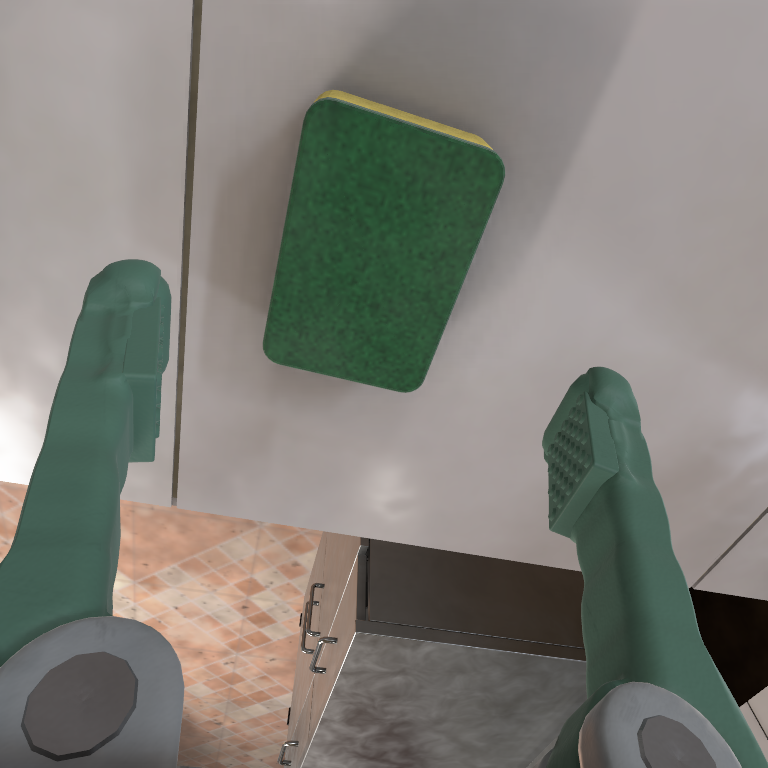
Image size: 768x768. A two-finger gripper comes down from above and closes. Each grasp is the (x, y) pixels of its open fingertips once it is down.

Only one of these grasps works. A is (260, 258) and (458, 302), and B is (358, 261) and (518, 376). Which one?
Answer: A

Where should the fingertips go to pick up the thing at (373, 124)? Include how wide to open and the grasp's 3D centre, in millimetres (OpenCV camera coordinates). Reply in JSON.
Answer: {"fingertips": [[258, 214], [478, 275]], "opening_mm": 88, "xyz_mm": [-4, -53, 200]}

